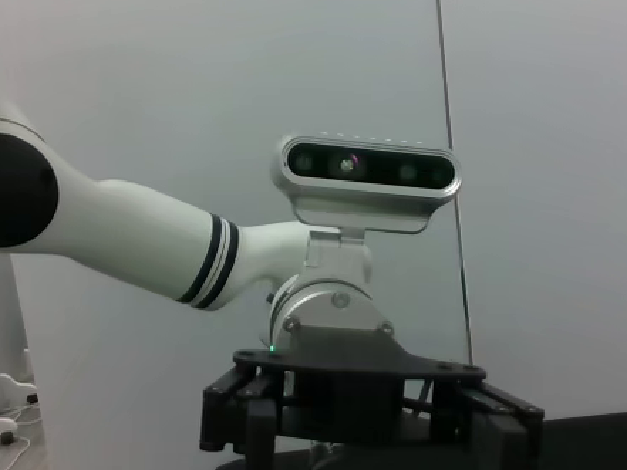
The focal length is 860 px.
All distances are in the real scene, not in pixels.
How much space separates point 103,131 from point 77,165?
38 millimetres

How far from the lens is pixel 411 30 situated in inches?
29.15

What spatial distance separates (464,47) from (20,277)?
445 millimetres

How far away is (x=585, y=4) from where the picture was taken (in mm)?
735

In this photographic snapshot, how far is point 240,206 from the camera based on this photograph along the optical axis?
2.531ft

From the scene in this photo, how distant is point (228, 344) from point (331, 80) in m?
0.257

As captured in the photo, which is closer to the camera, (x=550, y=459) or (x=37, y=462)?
(x=550, y=459)

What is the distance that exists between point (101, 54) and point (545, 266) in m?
0.433

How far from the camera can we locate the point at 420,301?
0.781 meters

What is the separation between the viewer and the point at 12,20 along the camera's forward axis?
749 mm

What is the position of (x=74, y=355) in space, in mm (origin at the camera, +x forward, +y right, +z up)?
(797, -218, -111)

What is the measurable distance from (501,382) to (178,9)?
44.1cm

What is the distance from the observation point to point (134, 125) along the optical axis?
0.762 meters

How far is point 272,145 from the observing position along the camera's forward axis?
0.761 metres

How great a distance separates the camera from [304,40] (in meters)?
0.744

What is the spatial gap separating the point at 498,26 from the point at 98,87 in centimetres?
34.9

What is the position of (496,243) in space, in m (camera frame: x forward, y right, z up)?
(0.770, 0.165, -0.008)

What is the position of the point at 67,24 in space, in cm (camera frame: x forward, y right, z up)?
(74.9, -21.0, 18.0)

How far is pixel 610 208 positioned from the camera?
2.501ft

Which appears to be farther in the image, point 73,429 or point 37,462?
point 37,462
